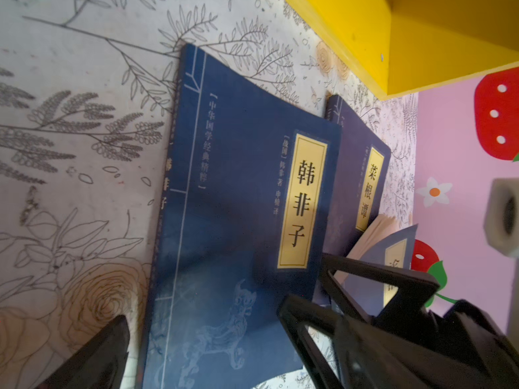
**How far off is the navy book at (234, 215) from the fingertips in each gripper direction in mm?**
2 mm right, 19 mm up, 57 mm forward

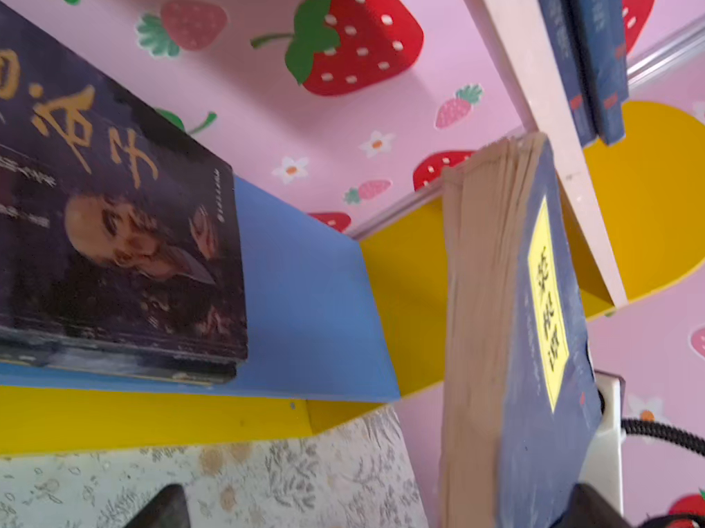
**How far off is the portrait-cover book at (23, 209) from the fingertips in each gripper direction in mm?**
162 mm left, 6 mm up, 138 mm forward

